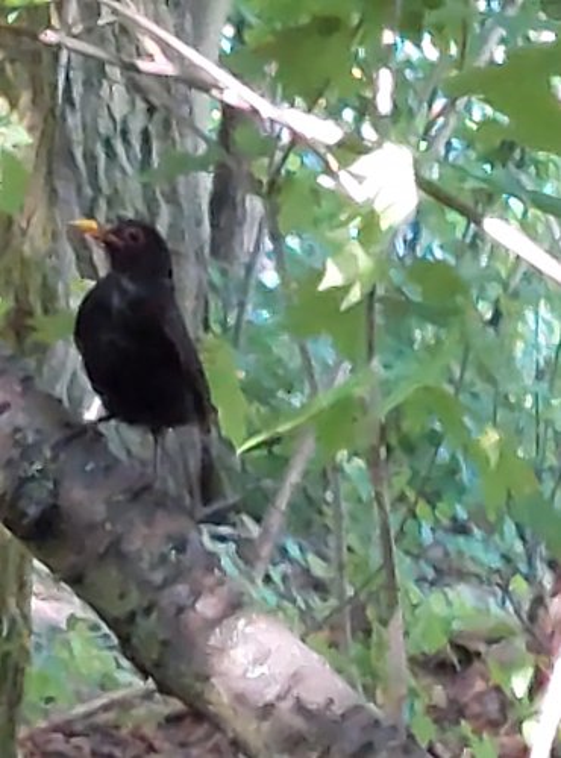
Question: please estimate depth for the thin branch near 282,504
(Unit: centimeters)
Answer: 188 centimeters

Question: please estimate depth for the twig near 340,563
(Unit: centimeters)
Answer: 185 centimeters

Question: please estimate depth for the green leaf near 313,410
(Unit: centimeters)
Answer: 123 centimeters

